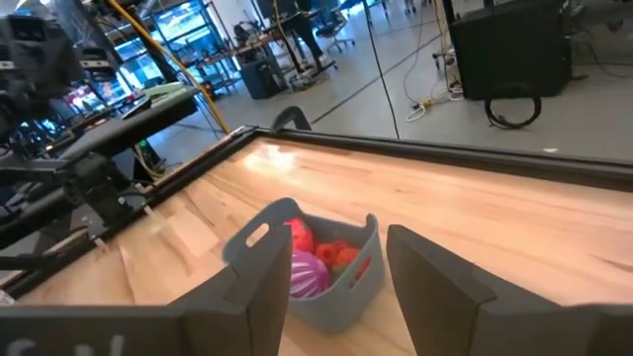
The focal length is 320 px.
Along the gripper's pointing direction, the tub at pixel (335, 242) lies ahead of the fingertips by 0.188 meters.
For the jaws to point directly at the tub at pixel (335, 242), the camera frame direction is down.
